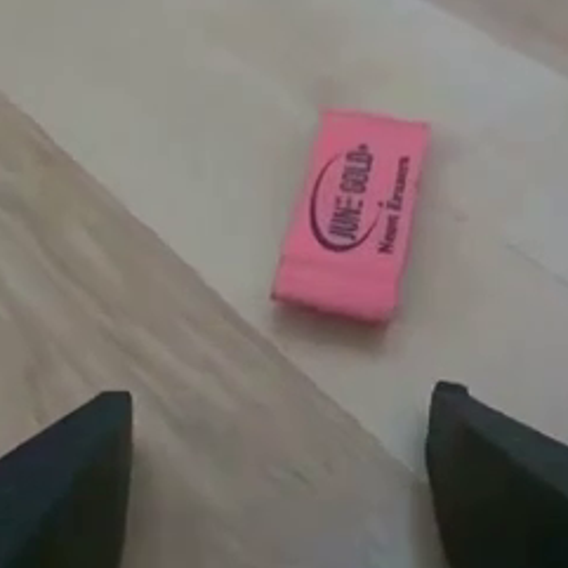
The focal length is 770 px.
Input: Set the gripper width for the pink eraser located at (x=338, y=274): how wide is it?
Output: Approximately 0.7 inches.
